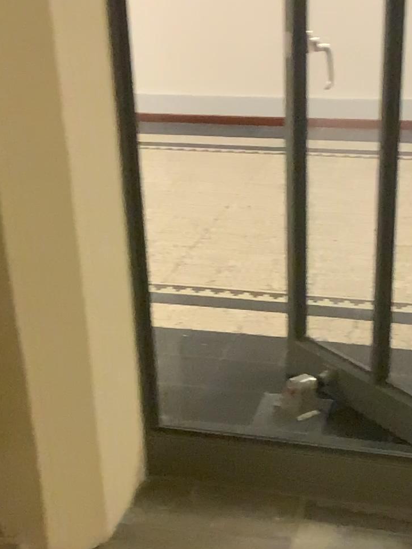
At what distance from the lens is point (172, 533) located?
7.30 feet

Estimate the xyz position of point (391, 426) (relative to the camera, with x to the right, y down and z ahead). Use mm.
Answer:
(473, 389, 2307)

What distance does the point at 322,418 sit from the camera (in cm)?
260

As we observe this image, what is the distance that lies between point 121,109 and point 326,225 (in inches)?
55.1

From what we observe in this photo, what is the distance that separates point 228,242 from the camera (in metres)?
4.17

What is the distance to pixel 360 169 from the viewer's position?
10.6 feet

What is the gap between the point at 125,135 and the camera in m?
2.07

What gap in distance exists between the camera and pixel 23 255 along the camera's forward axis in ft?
6.17

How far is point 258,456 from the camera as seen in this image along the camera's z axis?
2.36m

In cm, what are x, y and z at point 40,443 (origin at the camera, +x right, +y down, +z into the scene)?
(-36, 37, 202)

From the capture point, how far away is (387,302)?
2.49 metres

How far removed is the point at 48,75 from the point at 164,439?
1.12 meters

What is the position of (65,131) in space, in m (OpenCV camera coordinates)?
(-0.28, -0.29, 1.83)

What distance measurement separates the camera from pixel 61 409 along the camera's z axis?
2.02 m
